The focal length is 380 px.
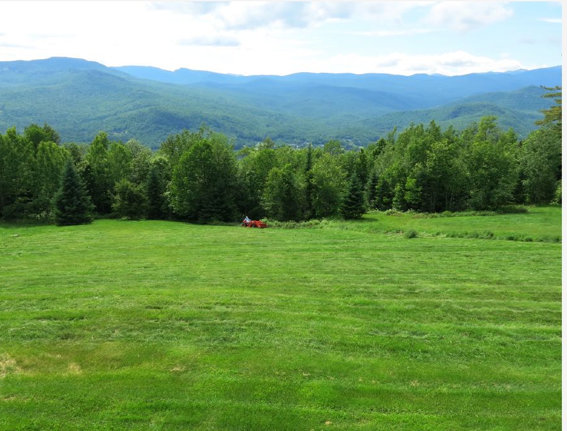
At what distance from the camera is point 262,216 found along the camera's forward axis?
43609mm

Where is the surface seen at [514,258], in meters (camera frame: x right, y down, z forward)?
(11.33, 2.13, 19.02)

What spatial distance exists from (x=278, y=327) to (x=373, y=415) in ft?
12.9

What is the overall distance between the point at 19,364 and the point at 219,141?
1532 inches

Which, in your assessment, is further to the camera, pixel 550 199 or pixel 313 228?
pixel 550 199

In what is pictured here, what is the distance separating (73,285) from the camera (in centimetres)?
1330

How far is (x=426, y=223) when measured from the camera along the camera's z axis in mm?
35574

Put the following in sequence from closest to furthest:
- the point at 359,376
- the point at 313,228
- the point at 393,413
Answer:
the point at 393,413
the point at 359,376
the point at 313,228

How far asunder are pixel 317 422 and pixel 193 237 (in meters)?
22.1

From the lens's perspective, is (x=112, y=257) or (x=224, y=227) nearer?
(x=112, y=257)

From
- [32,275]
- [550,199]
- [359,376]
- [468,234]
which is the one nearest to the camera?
[359,376]

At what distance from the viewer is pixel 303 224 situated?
3677cm

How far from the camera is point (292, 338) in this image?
8943 millimetres

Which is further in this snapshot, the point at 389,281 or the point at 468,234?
the point at 468,234

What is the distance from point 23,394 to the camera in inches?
247

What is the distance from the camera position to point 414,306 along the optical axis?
455 inches

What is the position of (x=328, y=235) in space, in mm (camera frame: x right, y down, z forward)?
(3300, 1509, 28317)

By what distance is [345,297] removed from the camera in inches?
489

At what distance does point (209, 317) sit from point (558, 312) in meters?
10.0

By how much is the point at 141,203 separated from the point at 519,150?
5027cm

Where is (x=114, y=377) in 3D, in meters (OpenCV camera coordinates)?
(-3.09, 2.97, 6.91)

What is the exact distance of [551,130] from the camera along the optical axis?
123 feet

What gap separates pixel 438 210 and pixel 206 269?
37346mm
